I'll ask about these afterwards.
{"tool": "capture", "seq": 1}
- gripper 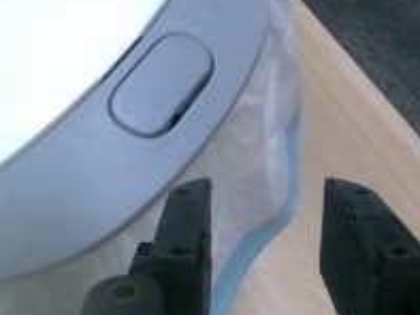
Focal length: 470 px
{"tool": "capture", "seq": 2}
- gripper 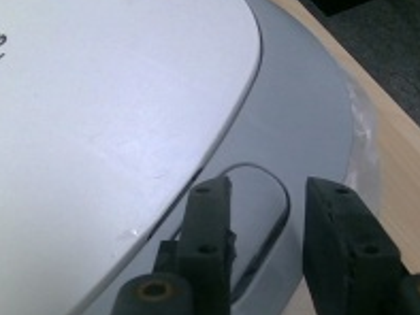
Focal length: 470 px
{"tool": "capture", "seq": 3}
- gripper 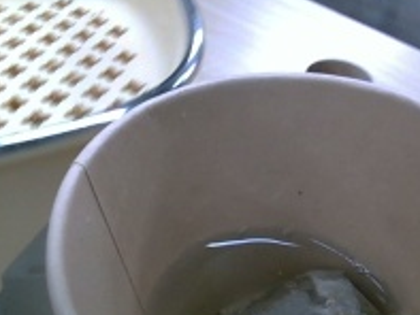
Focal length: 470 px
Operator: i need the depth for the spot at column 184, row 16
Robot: It's 14.2 cm away.
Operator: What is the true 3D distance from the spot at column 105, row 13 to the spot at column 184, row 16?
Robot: That's roughly 6.3 cm.
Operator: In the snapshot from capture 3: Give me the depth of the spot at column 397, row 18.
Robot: That's 178.5 cm.
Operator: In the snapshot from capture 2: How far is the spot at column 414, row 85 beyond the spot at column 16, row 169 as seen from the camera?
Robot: 117.8 cm, approximately.
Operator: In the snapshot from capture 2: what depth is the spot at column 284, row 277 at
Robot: 11.2 cm, roughly.
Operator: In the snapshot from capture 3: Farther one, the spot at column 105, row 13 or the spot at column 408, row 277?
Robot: My answer is the spot at column 105, row 13.
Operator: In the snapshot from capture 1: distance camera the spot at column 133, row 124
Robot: 14.2 cm from the camera.
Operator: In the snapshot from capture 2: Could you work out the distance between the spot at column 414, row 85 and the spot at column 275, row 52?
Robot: About 128.9 cm, straight-line.
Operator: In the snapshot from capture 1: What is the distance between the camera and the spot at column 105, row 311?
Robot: The camera is 6.4 cm from the spot at column 105, row 311.
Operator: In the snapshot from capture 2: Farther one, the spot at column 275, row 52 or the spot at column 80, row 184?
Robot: Looks like the spot at column 275, row 52.
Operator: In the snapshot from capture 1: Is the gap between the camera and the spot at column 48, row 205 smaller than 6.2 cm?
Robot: no
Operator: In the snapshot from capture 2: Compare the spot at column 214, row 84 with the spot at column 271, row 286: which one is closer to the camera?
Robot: The spot at column 271, row 286, I think.
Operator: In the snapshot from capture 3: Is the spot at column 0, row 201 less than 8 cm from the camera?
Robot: no
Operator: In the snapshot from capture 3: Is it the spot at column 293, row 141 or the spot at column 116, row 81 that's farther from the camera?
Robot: the spot at column 116, row 81
